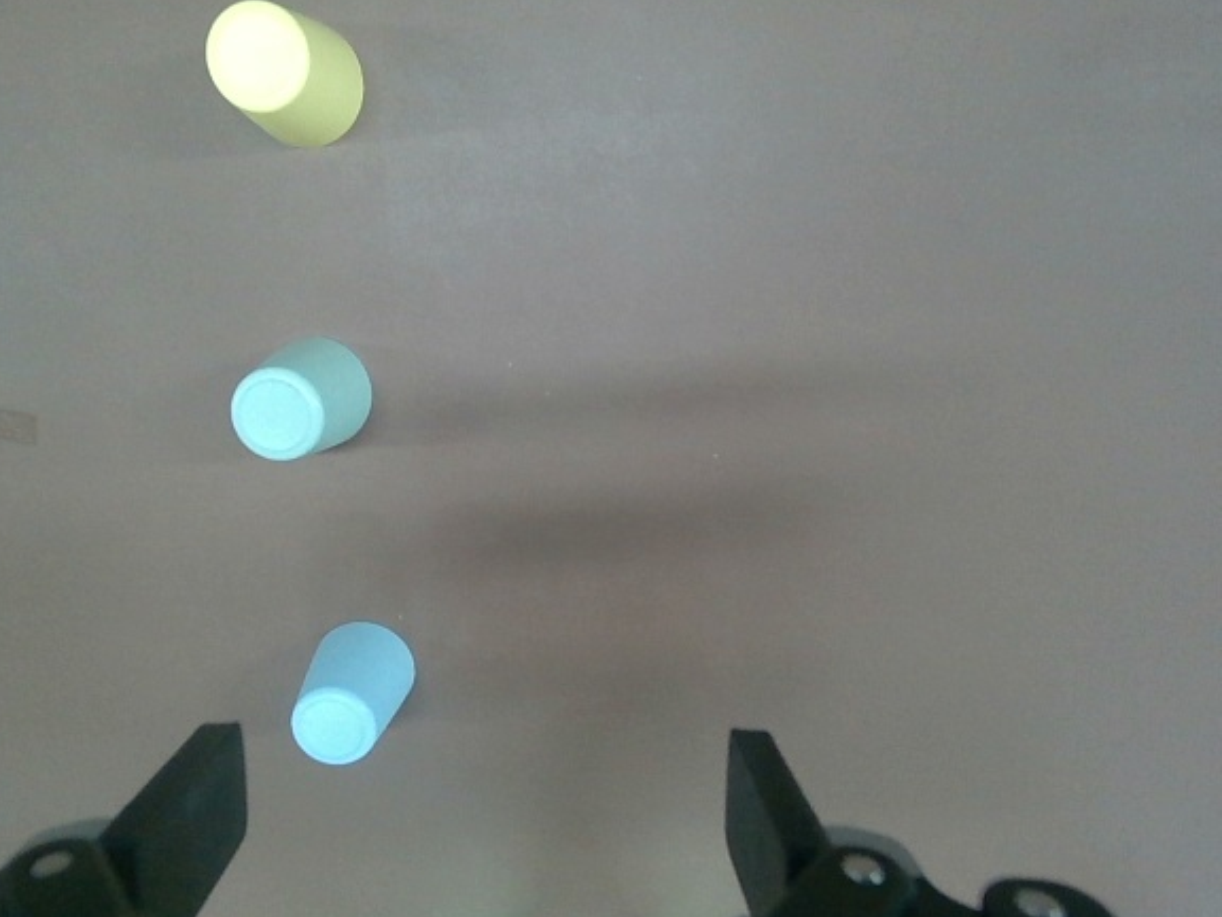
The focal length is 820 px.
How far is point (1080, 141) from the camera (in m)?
0.511
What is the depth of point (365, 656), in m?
0.569
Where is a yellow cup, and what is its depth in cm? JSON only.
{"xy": [281, 64], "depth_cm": 43.7}
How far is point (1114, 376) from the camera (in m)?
0.546
